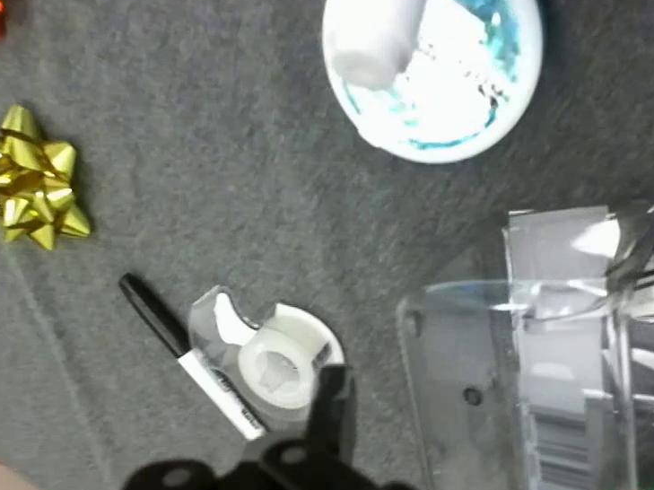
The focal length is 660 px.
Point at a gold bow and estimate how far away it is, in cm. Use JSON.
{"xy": [27, 165], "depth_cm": 31.4}
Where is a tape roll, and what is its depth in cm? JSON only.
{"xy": [282, 358], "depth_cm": 32.0}
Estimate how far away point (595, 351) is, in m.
0.160
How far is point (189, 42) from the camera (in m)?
0.271
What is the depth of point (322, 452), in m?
0.116
